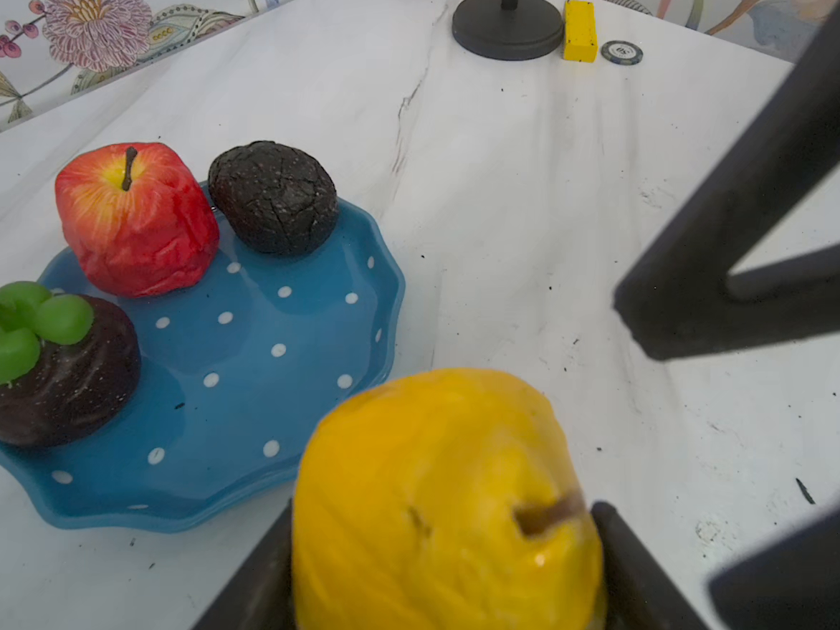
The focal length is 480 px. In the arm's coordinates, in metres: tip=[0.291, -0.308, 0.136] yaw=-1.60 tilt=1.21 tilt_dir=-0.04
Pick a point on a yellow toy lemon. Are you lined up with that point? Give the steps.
Yellow toy lemon: at (443, 531)
Where the gripper would land if lowered straight down: (452, 530)
Gap right in the picture ≈ -0.002 m
Gap up in the picture ≈ -0.009 m
Picture right, in the arm's axes = (cos(yaw), sin(yaw)) = (cos(-1.60), sin(-1.60)) = (-0.029, -1.000)
Picture up, in the arm's axes = (-sin(yaw), cos(yaw)) = (1.000, -0.029)
Move = gap right × picture right + gap up × picture up = -0.002 × (-0.029, -1.000) + (-0.009) × (1.000, -0.029) = (-0.009, 0.002) m
Goal = tip + move = (0.291, -0.308) + (-0.009, 0.002) = (0.282, -0.306) m
Distance to move = √((-0.009)² + 0.002²) = 0.009 m
Lined up (within 0.02 m)? 0.009 < 0.02, so yes
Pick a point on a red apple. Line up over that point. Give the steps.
Red apple: at (134, 220)
Where the gripper would land if lowered straight down: (452, 530)
Gap right in the picture ≈ -0.144 m
Gap up in the picture ≈ 0.135 m
Picture right, in the arm's axes = (cos(yaw), sin(yaw)) = (cos(-1.60), sin(-1.60)) = (-0.029, -1.000)
Picture up, in the arm's axes = (-sin(yaw), cos(yaw)) = (1.000, -0.029)
Move = gap right × picture right + gap up × picture up = -0.144 × (-0.029, -1.000) + 0.135 × (1.000, -0.029) = (0.139, 0.140) m
Goal = tip + move = (0.291, -0.308) + (0.139, 0.140) = (0.430, -0.168) m
Distance to move = √(0.139² + 0.140²) = 0.197 m
Lined up before the move (within 0.02 m)? 0.197 ≥ 0.02, so no
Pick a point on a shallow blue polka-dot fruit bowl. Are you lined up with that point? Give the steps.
Shallow blue polka-dot fruit bowl: at (246, 362)
Where the gripper would land if lowered straight down: (452, 530)
Gap right in the picture ≈ -0.101 m
Gap up in the picture ≈ 0.101 m
Picture right, in the arm's axes = (cos(yaw), sin(yaw)) = (cos(-1.60), sin(-1.60)) = (-0.029, -1.000)
Picture up, in the arm's axes = (-sin(yaw), cos(yaw)) = (1.000, -0.029)
Move = gap right × picture right + gap up × picture up = -0.101 × (-0.029, -1.000) + 0.101 × (1.000, -0.029) = (0.104, 0.098) m
Goal = tip + move = (0.291, -0.308) + (0.104, 0.098) = (0.395, -0.210) m
Distance to move = √(0.104² + 0.098²) = 0.143 m
Lined up (within 0.02 m)? 0.143 ≥ 0.02, so no
